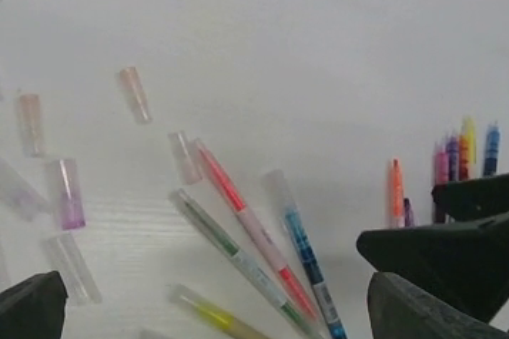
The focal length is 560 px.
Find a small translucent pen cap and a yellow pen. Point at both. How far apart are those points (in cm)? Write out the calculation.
Small translucent pen cap: pixel (60, 171), depth ~ 30.9 cm
Yellow pen: pixel (184, 296), depth ~ 33.7 cm
Difference across the image ~ 9.9 cm
Depth difference = 33.7 - 30.9 = 2.8 cm
Distance = sqrt(difference across the image**2 + depth difference**2) = sqrt(9.9**2 + 2.8**2) = 10.3 cm
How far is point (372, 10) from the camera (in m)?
0.442
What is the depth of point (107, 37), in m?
0.331
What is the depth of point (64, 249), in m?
0.306
